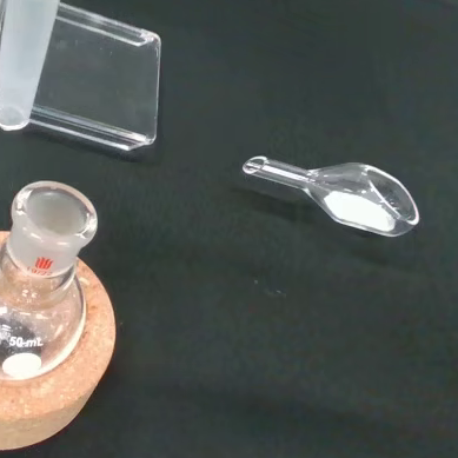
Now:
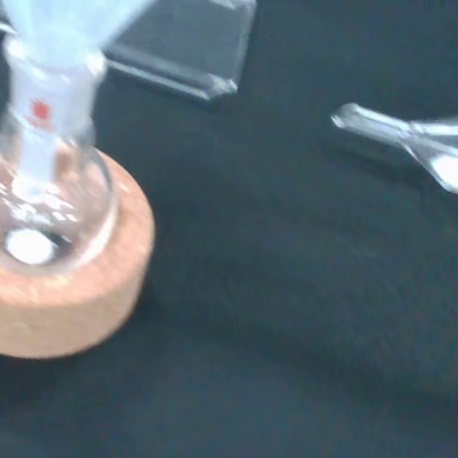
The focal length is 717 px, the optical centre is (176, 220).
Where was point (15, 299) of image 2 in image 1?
[9, 412]
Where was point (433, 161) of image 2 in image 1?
[326, 199]
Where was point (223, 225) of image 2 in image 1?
[159, 284]
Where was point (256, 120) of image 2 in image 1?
[173, 169]
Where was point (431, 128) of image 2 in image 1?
[326, 174]
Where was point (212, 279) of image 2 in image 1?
[158, 341]
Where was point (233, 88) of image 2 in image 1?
[152, 139]
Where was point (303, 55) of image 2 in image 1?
[205, 92]
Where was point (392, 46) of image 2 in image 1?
[280, 74]
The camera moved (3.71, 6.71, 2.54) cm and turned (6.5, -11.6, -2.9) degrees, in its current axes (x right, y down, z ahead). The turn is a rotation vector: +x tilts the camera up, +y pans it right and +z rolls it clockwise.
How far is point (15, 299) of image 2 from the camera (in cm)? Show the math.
In image 1: (9, 412)
Lens distortion: small
Corrected for the turn = (9, 412) rotated by (-6.5, 11.6, 2.9) degrees = (142, 491)
Shift in y = 491 - 299 = 192 px
Pixels from centre = 491 - 220 = 271 px
Depth = (focal length * move down - pixels from centre * move ahead) / shift = (717 * 6.71 - 271 * 2.54) / 192 = (4811.07 - 688.34) / 192 = 4122.73 / 192 = 21.5 cm
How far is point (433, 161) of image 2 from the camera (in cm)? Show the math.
In image 1: (326, 199)
Lens distortion: small
Corrected for the turn = (326, 199) rotated by (-6.5, 11.6, 2.9) degrees = (486, 294)
Shift in y = 294 - 161 = 133 px
Pixels from centre = 294 - 220 = 74 px
Depth = (focal length * move down - pixels from centre * move ahead) / shift = (717 * 6.71 - 74 * 2.54) / 133 = (4811.07 - 187.96) / 133 = 4623.11 / 133 = 34.8 cm
